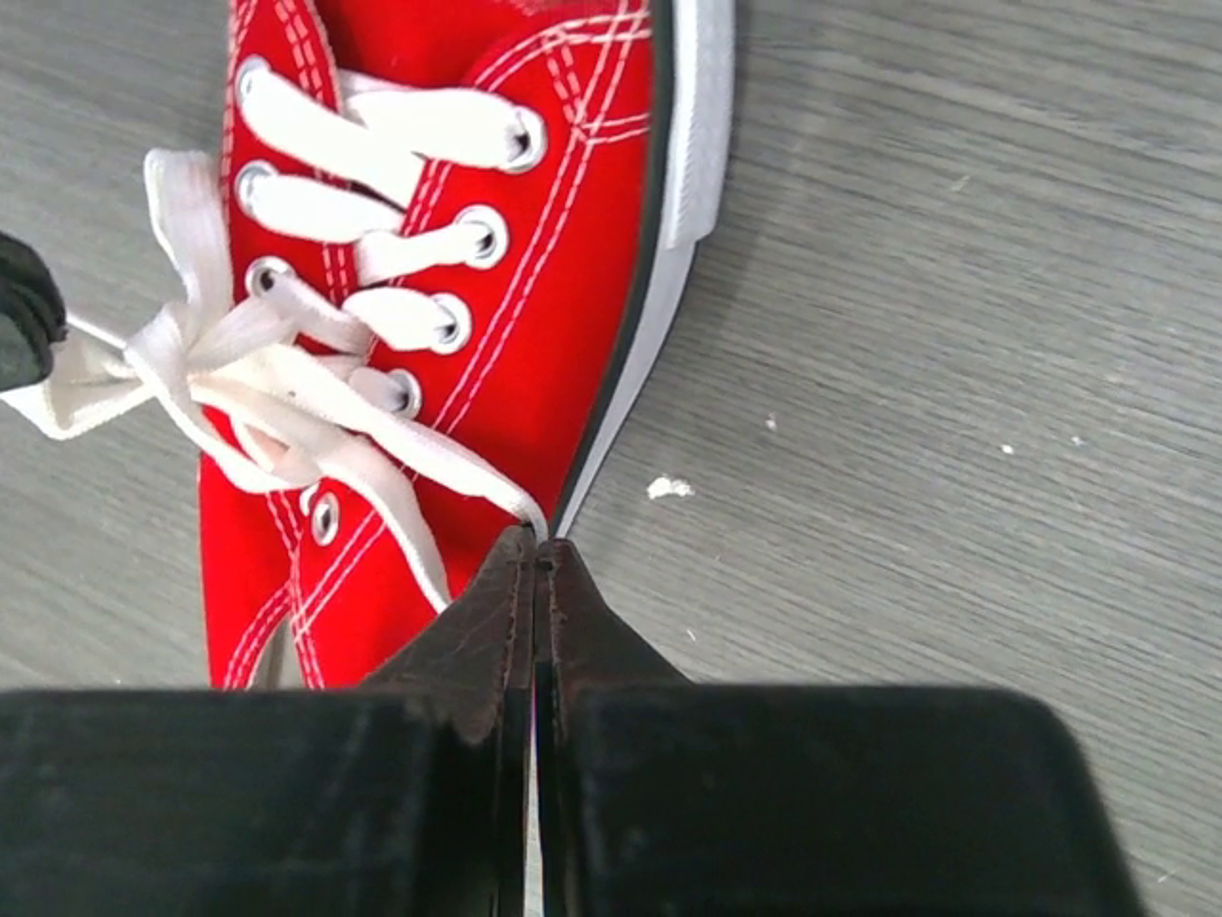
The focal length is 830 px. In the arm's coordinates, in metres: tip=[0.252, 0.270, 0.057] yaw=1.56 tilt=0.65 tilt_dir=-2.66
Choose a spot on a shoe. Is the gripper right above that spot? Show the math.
Shoe: pixel (443, 220)
Spot straight below the gripper: (605, 478)
Gap right in the picture ~ -0.016 m
Gap up in the picture ~ 0.058 m
Picture right, in the arm's axes = (cos(yaw), sin(yaw)) = (cos(1.56), sin(1.56)) = (0.011, 1.000)
Picture up, in the arm's axes = (-sin(yaw), cos(yaw)) = (-1.000, 0.011)
Move = gap right * picture right + gap up * picture up = -0.016 * (0.011, 1.000) + 0.058 * (-1.000, 0.011) = (-0.058, -0.015) m
Goal = tip + move = (0.252, 0.270) + (-0.058, -0.015) = (0.194, 0.255) m
Length of the move = sqrt((-0.058)**2 + (-0.015)**2) = 0.060 m
Lined up (within 0.02 m)? 0.060 >= 0.02, so no
